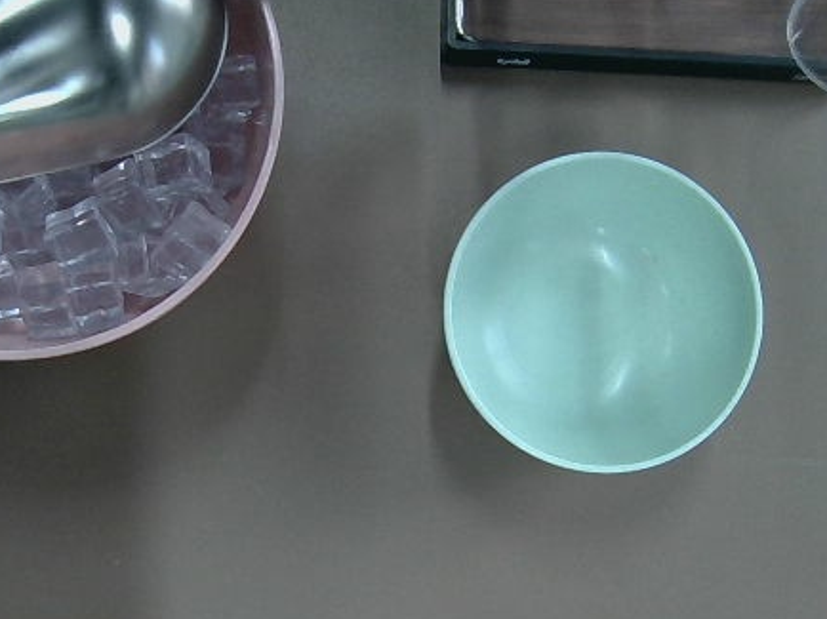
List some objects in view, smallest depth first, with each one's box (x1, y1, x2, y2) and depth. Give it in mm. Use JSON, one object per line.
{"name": "clear ice cube", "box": [151, 202, 231, 286], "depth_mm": 352}
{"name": "clear ice cube", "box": [133, 131, 212, 192], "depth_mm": 354}
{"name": "clear ice cube", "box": [46, 166, 93, 208], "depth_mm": 355}
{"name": "clear ice cube", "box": [93, 158, 166, 234], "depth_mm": 355}
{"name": "clear ice cube", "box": [44, 198, 116, 267], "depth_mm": 357}
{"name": "clear ice cube", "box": [17, 263, 78, 339], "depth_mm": 361}
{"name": "light green bowl", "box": [444, 152, 762, 472], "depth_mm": 418}

